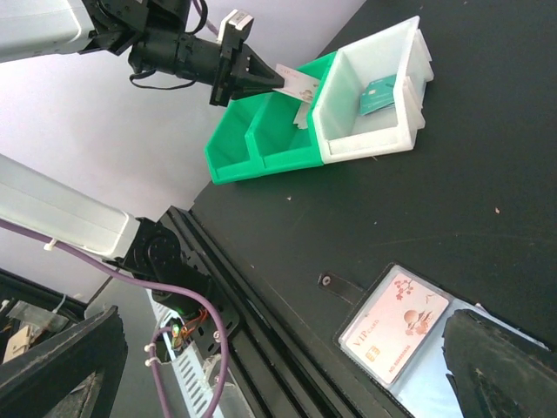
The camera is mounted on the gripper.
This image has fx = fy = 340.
Looking at this photo, what's the depth of the spot at x=85, y=352, in mm? Number only.
=> 76
Of the spot at x=520, y=280 and the spot at x=210, y=377, which one is farther from the camera?
=> spot at x=210, y=377
closer one? the spot at x=375, y=75 / the spot at x=508, y=260
=> spot at x=508, y=260
Which of these is closer to the viewer: the spot at x=265, y=236 or the spot at x=223, y=331?
=> spot at x=223, y=331
